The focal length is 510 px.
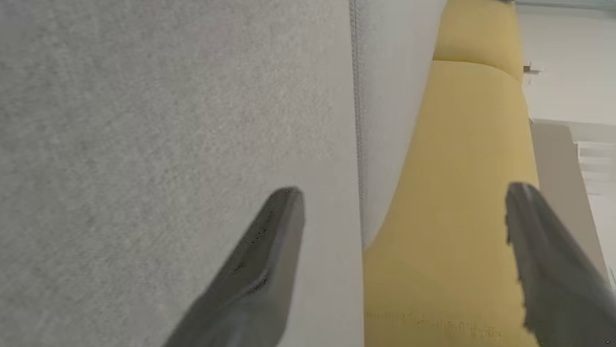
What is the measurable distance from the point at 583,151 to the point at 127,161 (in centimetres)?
213.9

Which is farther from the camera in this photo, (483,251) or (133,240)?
(483,251)

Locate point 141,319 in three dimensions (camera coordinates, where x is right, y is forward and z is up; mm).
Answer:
(-54, 182, -48)

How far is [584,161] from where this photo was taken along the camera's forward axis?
1.972 metres

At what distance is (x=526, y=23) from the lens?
2.921 meters

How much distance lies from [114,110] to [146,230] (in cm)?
4.2

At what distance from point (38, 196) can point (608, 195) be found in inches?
87.19

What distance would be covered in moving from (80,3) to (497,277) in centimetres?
84.0

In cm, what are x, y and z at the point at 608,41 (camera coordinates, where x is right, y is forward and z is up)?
(169.5, 263.9, 75.3)

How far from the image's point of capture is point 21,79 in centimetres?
13.0

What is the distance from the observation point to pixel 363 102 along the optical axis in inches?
26.47

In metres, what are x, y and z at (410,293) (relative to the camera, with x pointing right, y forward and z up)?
(0.171, 0.848, -0.200)

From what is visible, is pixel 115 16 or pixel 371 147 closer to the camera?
pixel 115 16

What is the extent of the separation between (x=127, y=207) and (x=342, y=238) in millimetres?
265

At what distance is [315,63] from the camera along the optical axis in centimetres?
31.0

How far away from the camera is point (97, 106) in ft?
0.498

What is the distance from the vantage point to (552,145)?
5.886 feet

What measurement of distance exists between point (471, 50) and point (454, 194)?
86.8 cm

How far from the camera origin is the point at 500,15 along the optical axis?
2.054 metres

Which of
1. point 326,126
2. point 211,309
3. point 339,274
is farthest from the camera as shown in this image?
point 339,274

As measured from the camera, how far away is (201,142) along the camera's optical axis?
200 mm

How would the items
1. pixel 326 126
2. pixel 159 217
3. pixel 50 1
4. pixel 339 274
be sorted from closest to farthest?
pixel 50 1, pixel 159 217, pixel 326 126, pixel 339 274

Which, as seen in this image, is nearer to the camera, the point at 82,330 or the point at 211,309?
the point at 211,309
